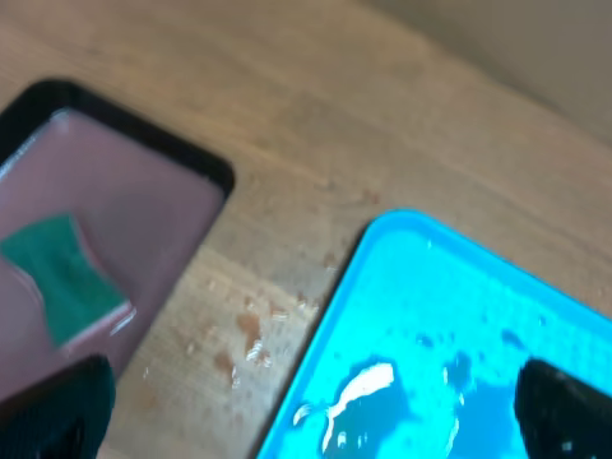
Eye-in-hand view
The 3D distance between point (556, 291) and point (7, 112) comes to 51 centimetres.
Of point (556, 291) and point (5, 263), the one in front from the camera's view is point (5, 263).
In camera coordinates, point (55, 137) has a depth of 36 centimetres.
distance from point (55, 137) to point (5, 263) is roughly 11 centimetres
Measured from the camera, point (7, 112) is 32 centimetres away.
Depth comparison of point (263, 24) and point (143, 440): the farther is point (263, 24).
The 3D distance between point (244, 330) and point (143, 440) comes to 10 centimetres.
